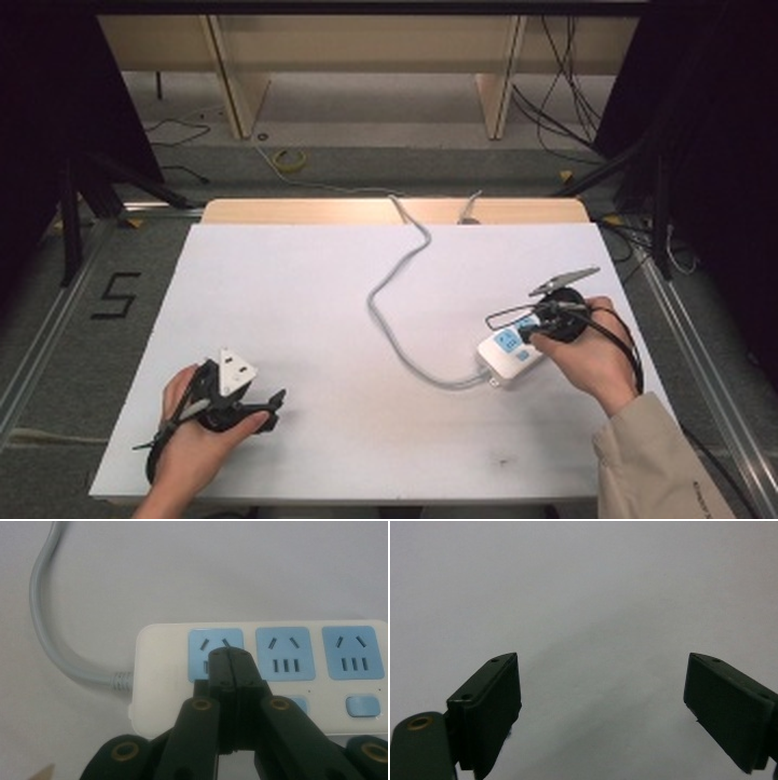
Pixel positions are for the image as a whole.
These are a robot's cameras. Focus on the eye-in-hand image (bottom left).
How wide is the blue switch at (x=363, y=704), for grasping purposes? Answer: around 12 mm
What would the blue switch at (x=363, y=704) measure tip to tip? Answer: around 19 mm
At what distance from the camera does the socket at (x=202, y=655) appear? Answer: around 143 mm
Compute the depth of the blue switch at (x=363, y=704) in camera coordinates. Answer: around 132 mm
